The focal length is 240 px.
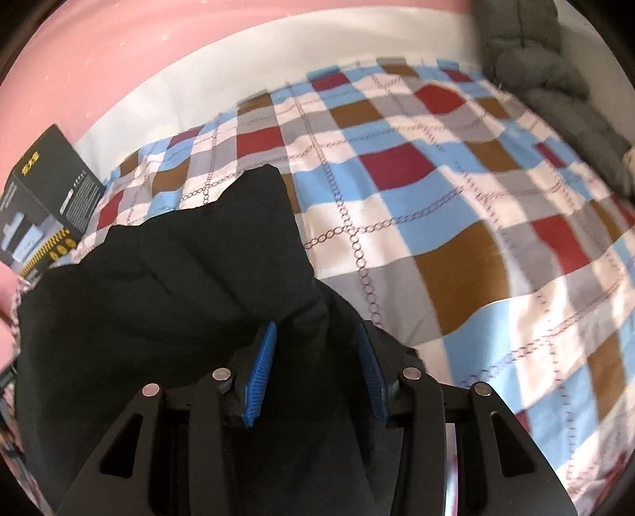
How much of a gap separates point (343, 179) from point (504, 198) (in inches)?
7.11

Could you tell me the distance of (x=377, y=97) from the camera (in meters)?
0.328

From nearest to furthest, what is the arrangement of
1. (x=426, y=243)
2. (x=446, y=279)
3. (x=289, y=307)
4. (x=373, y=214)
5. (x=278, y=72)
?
(x=289, y=307) → (x=446, y=279) → (x=426, y=243) → (x=373, y=214) → (x=278, y=72)

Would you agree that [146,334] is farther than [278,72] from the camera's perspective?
No

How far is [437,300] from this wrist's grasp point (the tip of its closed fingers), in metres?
0.094

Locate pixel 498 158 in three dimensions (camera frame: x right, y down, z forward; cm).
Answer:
(23.9, -14.2, 22.9)

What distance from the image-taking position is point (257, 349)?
0.093 m

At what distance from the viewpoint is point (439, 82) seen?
0.329m

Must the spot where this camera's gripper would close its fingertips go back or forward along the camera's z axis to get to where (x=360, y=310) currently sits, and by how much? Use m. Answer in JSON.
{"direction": "forward", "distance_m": 0.041}

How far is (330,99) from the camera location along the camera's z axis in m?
0.351

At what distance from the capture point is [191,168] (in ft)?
1.061

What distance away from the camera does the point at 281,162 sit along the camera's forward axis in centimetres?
29.0

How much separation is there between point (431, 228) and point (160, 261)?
21.4 centimetres

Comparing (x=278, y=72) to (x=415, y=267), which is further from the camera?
(x=278, y=72)

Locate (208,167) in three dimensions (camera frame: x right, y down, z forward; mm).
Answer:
(-157, -146, 315)

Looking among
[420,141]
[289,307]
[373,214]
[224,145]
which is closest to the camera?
[289,307]

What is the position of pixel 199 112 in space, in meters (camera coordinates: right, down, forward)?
(-0.248, -0.330, 0.404)

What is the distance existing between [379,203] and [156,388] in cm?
22.1

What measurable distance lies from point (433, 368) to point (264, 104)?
47.9 centimetres

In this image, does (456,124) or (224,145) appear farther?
(224,145)

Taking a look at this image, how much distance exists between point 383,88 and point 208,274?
0.419 metres

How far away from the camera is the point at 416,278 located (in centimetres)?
17.5

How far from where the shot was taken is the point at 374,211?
21.7 centimetres

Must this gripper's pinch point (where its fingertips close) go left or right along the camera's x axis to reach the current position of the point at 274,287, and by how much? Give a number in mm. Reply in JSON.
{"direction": "left", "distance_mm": 22}

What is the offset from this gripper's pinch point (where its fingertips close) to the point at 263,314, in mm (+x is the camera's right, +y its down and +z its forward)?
(-29, -11, -2)

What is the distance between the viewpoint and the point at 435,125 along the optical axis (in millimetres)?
280

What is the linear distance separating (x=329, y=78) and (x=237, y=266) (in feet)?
1.498
